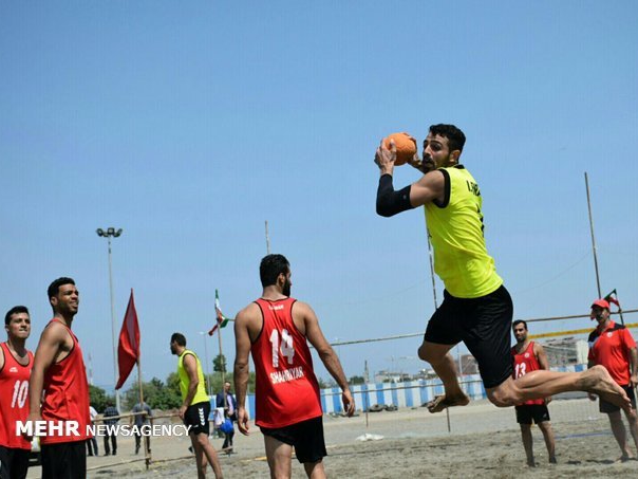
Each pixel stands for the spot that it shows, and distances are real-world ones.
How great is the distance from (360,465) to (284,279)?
7.20m

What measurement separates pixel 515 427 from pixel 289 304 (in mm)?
13043

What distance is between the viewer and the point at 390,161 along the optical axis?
559 cm

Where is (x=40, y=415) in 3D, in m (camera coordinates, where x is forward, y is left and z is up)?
(5.51, 1.93, -1.21)

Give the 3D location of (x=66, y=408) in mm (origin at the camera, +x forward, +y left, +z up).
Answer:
(5642, 1795, -1199)

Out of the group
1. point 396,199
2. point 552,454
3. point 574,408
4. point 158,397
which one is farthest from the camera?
point 158,397

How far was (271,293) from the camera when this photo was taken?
5.82 meters

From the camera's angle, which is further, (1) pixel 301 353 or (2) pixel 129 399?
(2) pixel 129 399

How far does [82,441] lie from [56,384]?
0.45 metres

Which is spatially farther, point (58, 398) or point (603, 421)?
point (603, 421)

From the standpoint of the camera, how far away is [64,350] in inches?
226

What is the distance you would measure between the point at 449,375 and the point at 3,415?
3845 mm

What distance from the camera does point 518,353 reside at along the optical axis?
1083 centimetres

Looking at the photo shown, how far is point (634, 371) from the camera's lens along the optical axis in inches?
418

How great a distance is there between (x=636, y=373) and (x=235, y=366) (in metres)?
7.08

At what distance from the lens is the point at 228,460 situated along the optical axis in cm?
1495

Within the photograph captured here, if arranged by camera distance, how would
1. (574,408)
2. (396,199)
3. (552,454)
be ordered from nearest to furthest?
(396,199)
(552,454)
(574,408)

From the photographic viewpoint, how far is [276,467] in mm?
5524

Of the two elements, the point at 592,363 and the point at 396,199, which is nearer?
the point at 396,199

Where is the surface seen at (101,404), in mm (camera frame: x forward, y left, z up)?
(41718, 11388, -8646)

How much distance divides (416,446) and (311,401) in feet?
31.1

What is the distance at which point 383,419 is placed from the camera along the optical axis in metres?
29.7

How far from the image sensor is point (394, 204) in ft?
17.3
